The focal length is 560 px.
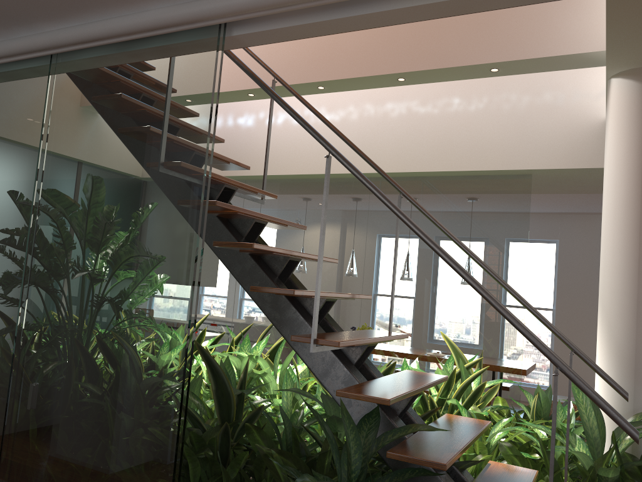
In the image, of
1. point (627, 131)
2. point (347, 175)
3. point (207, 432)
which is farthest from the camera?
point (347, 175)

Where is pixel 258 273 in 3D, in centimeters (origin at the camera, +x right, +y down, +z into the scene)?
(-27, 14, 242)

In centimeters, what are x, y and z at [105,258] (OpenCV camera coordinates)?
(-84, 7, 216)

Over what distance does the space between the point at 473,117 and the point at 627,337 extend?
1886 mm

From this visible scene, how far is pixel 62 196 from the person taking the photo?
91.0 inches

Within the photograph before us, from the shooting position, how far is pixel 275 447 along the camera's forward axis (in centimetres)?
236

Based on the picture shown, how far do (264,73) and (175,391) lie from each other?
2558 millimetres

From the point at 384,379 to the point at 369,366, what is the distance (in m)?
0.12

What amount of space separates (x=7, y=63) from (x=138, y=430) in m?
1.82

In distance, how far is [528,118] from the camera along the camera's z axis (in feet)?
12.3

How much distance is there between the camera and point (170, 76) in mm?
2107

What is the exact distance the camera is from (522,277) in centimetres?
380

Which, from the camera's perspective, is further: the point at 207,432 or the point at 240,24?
the point at 207,432

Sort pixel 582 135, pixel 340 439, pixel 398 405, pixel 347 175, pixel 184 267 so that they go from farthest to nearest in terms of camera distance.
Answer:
1. pixel 347 175
2. pixel 582 135
3. pixel 340 439
4. pixel 398 405
5. pixel 184 267

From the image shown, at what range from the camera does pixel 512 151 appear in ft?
12.4

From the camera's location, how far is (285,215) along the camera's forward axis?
472 cm

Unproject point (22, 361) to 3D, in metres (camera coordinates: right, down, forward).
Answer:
(-1.24, 0.50, 2.31)

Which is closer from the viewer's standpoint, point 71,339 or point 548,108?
point 71,339

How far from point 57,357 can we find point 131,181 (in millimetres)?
767

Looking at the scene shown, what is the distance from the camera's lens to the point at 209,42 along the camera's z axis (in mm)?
2039

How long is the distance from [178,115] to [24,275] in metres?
1.00

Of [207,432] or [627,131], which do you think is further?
[627,131]

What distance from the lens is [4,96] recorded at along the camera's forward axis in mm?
2574
